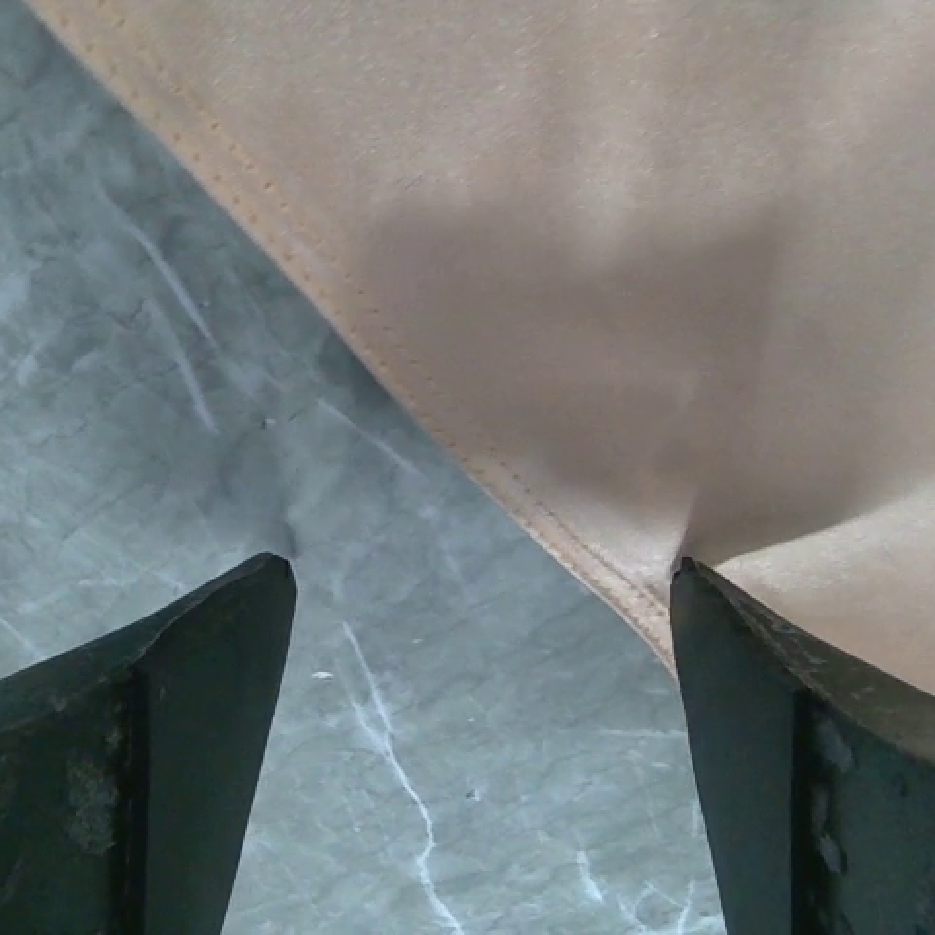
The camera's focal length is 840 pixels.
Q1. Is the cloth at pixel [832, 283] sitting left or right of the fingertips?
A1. I'm going with right.

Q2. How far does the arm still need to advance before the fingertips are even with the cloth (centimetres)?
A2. 1.7 cm from the fingertips.

